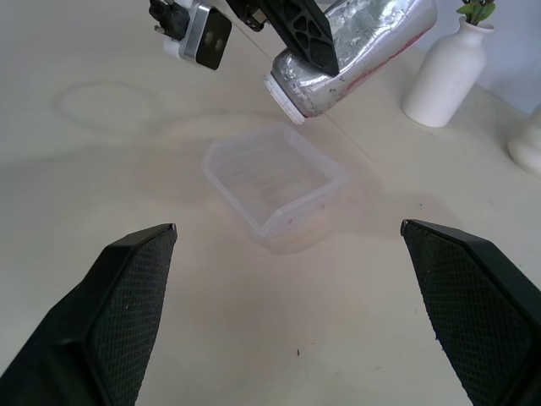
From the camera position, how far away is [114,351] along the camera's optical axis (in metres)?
0.06

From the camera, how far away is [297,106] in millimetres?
233

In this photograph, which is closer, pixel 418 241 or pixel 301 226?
pixel 418 241

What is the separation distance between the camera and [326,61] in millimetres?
210

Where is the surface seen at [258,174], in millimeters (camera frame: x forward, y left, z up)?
(345, 9, 27)

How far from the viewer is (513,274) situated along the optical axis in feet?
0.21

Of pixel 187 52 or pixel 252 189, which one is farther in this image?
pixel 252 189

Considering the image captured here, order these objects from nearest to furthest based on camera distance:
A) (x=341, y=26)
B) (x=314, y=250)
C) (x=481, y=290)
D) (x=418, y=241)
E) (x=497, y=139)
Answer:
(x=481, y=290)
(x=418, y=241)
(x=341, y=26)
(x=314, y=250)
(x=497, y=139)

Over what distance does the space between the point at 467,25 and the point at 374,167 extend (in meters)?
0.22

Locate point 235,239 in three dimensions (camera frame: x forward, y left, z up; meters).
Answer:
(0.284, 0.026, -0.033)

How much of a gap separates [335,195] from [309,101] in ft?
0.47

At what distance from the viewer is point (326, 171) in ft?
1.18

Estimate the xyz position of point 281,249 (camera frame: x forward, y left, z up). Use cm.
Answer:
(28.6, -1.3, -4.2)

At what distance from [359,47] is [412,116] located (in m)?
0.33

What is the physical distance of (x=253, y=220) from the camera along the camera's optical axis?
11.09 inches

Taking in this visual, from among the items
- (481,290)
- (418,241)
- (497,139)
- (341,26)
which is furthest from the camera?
(497,139)

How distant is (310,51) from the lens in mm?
206

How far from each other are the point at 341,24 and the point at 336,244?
0.18 meters

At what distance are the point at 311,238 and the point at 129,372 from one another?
0.801 ft

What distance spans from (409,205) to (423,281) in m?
0.29

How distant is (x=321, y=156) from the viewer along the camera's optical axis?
1.168 feet

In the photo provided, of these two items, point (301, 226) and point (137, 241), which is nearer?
point (137, 241)

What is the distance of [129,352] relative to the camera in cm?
6.8
